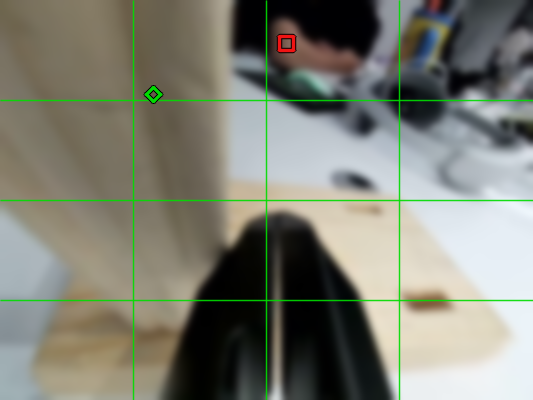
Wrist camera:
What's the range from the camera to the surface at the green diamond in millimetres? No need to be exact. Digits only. 48
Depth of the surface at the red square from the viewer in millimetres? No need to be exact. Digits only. 776
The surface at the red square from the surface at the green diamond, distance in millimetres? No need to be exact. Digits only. 880
